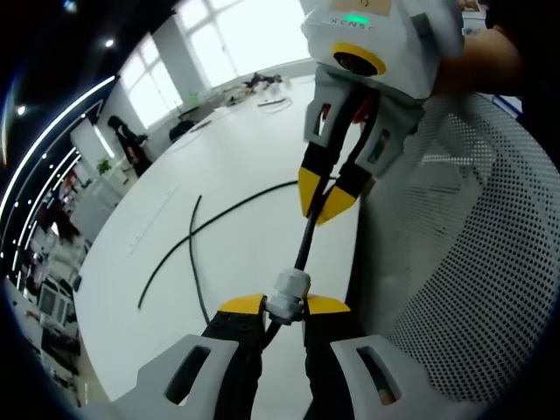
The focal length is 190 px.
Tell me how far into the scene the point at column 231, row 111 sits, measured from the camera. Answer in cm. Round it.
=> 109 centimeters
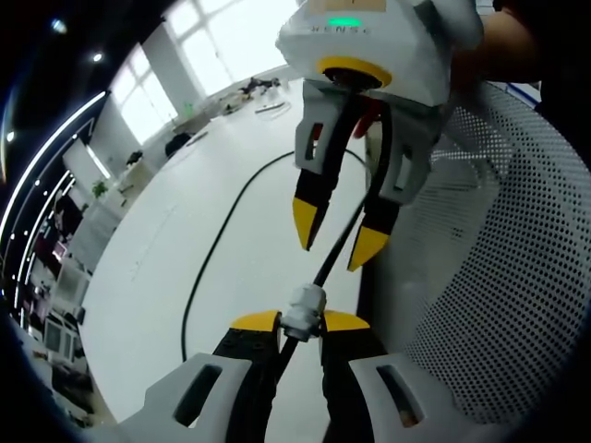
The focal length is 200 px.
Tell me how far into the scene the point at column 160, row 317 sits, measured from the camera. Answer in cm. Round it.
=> 28 centimeters
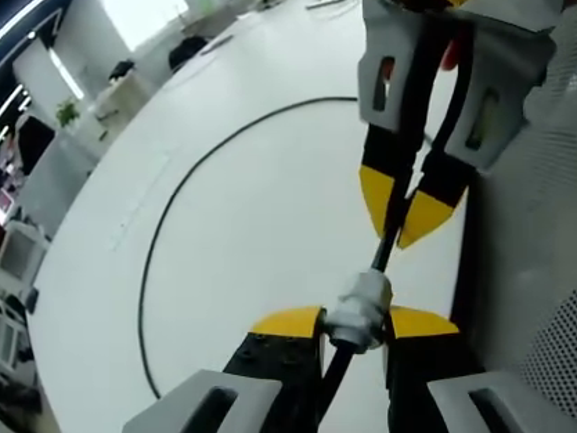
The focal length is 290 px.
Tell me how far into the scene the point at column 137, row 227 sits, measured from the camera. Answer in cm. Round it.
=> 51 centimeters
